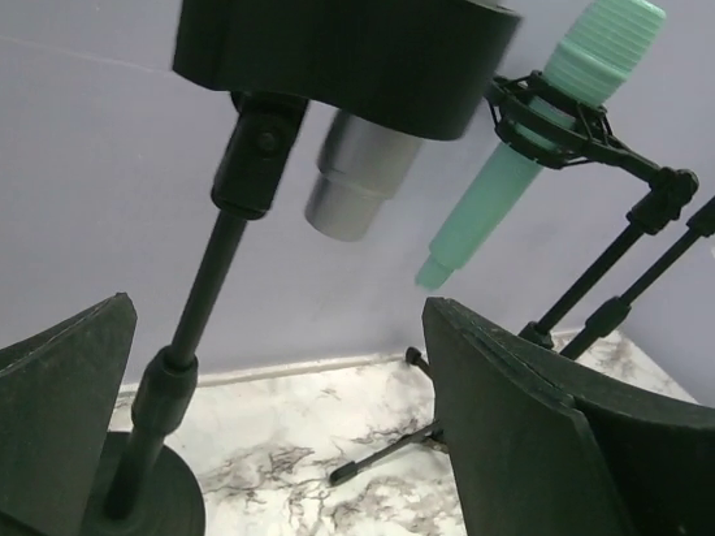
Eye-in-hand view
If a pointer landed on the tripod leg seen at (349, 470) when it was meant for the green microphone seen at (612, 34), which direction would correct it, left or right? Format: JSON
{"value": "right"}
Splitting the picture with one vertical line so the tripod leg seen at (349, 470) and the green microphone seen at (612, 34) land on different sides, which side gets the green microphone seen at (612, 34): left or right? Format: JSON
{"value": "right"}
